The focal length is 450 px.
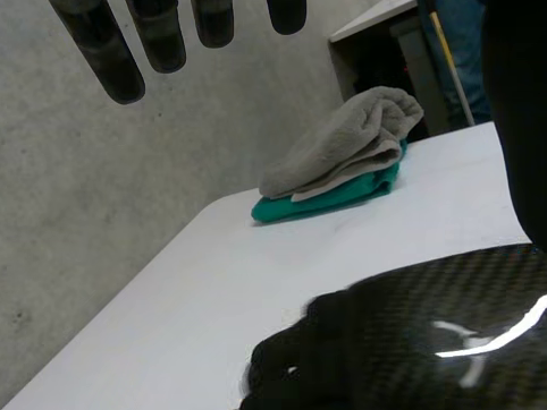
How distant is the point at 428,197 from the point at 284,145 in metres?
0.77

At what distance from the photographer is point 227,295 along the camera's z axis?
559mm

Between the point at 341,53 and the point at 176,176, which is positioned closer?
the point at 176,176

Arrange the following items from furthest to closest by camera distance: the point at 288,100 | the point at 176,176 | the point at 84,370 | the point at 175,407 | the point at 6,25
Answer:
the point at 288,100
the point at 176,176
the point at 6,25
the point at 84,370
the point at 175,407

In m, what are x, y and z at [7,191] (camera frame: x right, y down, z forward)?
(-0.371, -0.018, 0.643)

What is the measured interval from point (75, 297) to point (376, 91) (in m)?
0.54

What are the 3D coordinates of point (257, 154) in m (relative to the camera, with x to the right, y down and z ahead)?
(-0.041, -0.130, 1.155)

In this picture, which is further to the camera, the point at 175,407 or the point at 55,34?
the point at 55,34

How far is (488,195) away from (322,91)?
1.14m

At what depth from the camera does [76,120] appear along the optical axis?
2.473ft

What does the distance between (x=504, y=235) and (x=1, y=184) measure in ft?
2.10

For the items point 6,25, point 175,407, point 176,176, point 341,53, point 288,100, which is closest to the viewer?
point 175,407

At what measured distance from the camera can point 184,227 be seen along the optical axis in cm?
90.3

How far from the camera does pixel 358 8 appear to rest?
2.03m

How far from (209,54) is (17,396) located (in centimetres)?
79.5

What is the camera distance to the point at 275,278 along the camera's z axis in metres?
0.54

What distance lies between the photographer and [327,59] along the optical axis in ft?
5.38

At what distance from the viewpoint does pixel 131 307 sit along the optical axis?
0.67 m

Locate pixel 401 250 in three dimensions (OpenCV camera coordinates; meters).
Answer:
(0.136, 0.049, 0.467)

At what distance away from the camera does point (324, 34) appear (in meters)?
1.65

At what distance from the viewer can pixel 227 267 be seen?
2.070 feet

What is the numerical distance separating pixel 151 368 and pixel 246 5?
3.484 feet

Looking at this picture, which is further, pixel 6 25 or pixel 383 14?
pixel 383 14
